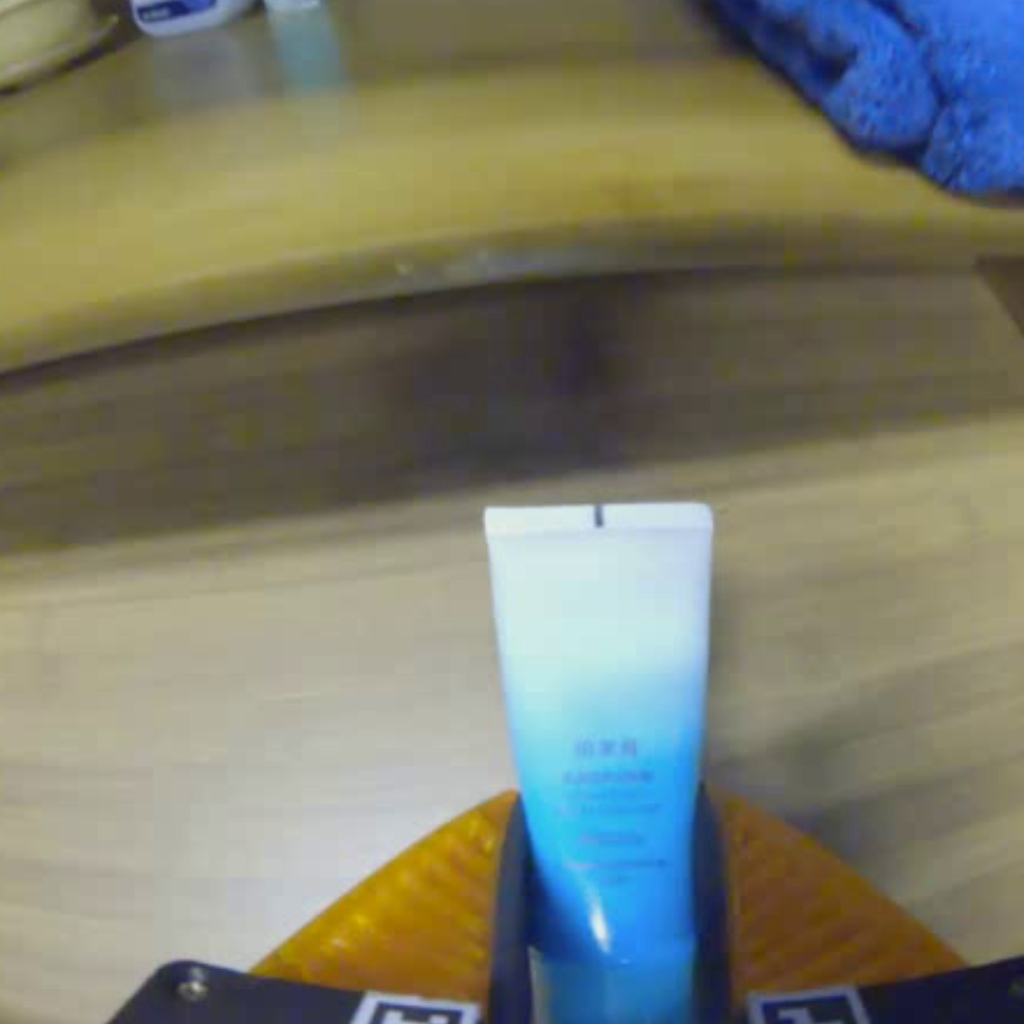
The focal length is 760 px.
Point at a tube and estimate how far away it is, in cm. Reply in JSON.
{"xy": [600, 744], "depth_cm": 11.9}
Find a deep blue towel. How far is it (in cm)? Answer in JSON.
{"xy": [1018, 59], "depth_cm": 11.2}
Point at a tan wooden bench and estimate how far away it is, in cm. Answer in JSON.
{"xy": [226, 207], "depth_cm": 13.4}
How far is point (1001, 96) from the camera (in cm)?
11.7
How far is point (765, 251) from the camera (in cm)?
14.1
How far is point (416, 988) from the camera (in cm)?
7.2
